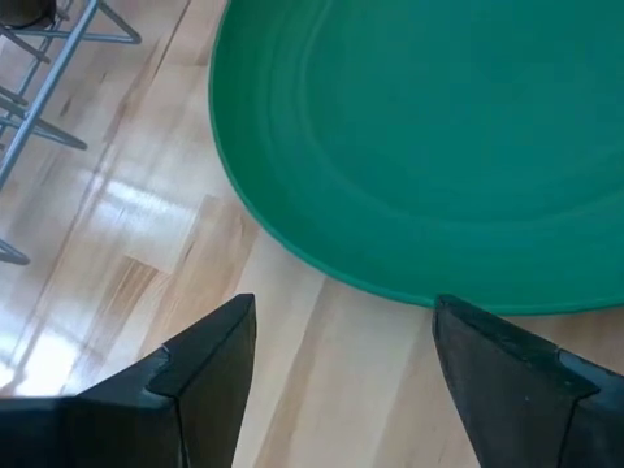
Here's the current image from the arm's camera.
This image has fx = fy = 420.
**What's the camera-distance offset of the spot at (x=307, y=437) beyond the spot at (x=503, y=307)? No need to be exact.**
Approximately 50 millimeters

**How far does the camera sit from the spot at (x=401, y=229)? No need to be exact.**
Approximately 172 millimeters

**Compute the depth of the spot at (x=163, y=144) in camera coordinates. No need to be exact.**
Approximately 262 millimeters

**Between the spot at (x=401, y=229) and the spot at (x=163, y=144), how far is it? No need to be exact.**
Approximately 167 millimeters

**Where along the depth axis is the spot at (x=68, y=99), counting from the camera? No need to be exact.**
Approximately 323 millimeters

